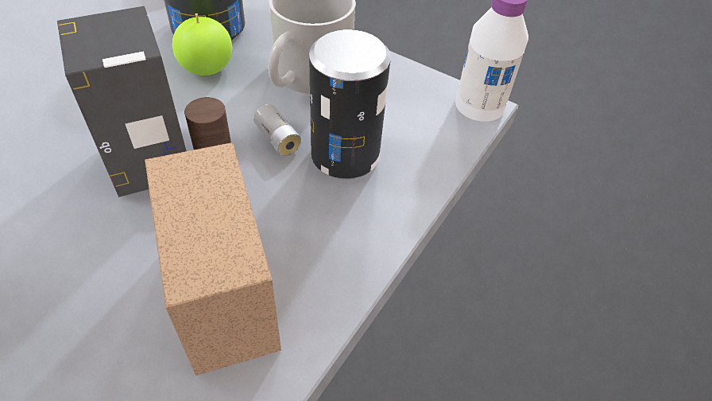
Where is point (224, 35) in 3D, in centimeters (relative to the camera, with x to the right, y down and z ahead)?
(-13.8, -17.3, 57.7)

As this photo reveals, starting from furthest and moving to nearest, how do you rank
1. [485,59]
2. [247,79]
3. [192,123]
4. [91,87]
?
[247,79], [485,59], [192,123], [91,87]

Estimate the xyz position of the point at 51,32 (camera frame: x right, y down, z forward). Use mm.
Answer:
(-356, -196, 641)

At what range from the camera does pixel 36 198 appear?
0.484 meters

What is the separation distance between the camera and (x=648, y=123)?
67.52 inches

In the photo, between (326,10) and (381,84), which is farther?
(326,10)

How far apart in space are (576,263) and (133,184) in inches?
45.75

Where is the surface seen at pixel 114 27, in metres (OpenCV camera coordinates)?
(-0.187, -0.134, 0.425)

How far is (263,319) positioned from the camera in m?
0.360

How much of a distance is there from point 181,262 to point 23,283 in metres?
0.185

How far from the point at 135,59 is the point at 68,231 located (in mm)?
165

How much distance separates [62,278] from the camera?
43.4 centimetres

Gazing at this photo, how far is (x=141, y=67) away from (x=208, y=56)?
0.170 meters

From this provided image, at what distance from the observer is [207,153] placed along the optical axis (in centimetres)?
39.1

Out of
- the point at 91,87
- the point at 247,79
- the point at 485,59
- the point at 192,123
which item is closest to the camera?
the point at 91,87

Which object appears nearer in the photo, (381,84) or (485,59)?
(381,84)

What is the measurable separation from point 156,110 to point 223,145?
8.1cm

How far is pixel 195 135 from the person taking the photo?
0.486m

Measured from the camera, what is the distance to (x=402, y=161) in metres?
0.534

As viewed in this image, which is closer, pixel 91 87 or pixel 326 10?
pixel 91 87

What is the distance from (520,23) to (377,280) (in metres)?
0.270

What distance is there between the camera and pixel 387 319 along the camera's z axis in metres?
1.238

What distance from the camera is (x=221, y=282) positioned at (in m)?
0.325
